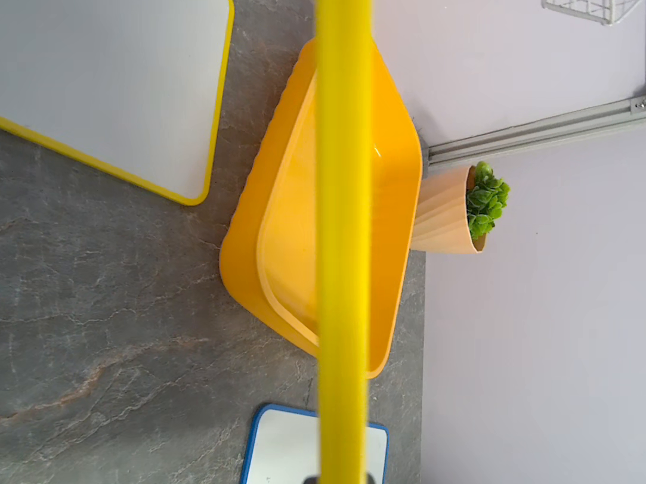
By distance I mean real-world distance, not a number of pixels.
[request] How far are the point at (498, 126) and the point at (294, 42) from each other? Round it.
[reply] The distance is about 48 centimetres.
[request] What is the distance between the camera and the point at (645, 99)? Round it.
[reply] Close to 68 centimetres.
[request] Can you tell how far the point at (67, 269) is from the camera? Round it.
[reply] Looks like 27 centimetres.
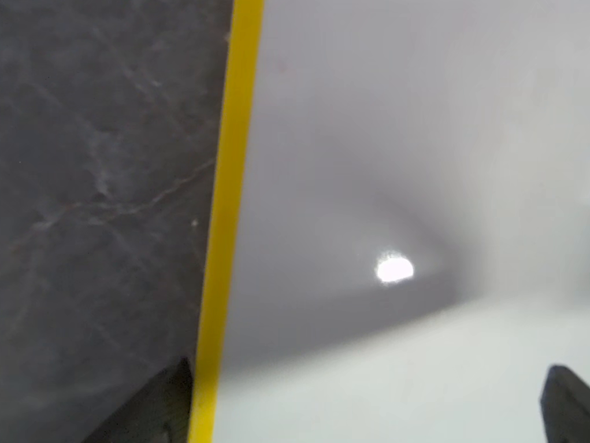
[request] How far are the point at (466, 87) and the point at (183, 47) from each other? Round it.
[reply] The distance is about 7 centimetres.
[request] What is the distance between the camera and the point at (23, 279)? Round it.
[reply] Close to 9 centimetres.
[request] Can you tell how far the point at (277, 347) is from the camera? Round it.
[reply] Looks like 11 centimetres.
